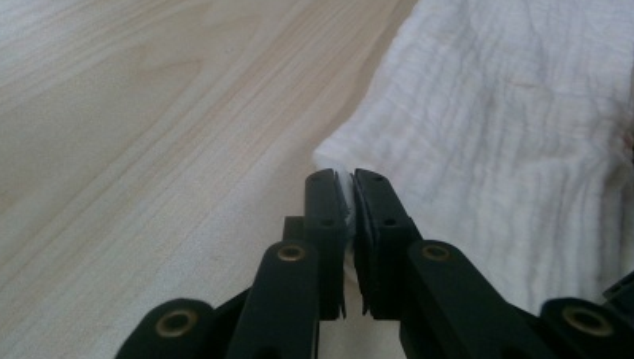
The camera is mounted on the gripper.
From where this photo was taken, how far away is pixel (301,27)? 17.0 cm
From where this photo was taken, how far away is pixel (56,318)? 9.4 cm
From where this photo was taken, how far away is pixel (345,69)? 16.6 cm
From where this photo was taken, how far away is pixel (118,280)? 10.2 cm
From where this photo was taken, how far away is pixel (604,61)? 21.8 cm
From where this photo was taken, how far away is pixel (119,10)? 14.7 cm
